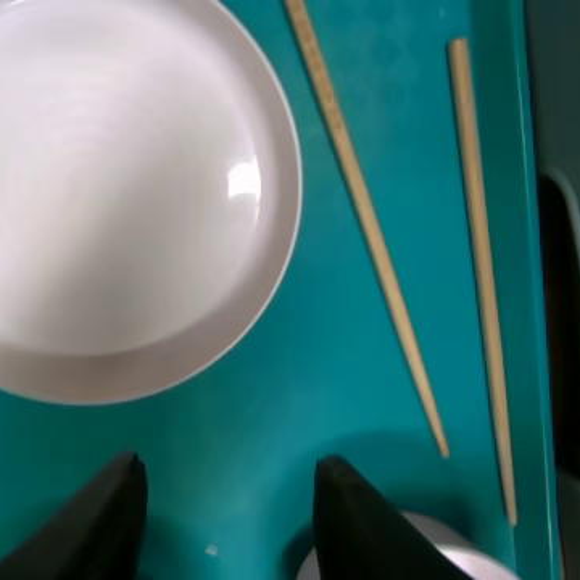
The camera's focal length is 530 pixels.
Relative to the camera, the plate near (74, 163) sits at a depth of 9.1 in.
With respect to the fingers, the plate near (74, 163) is located on the left.
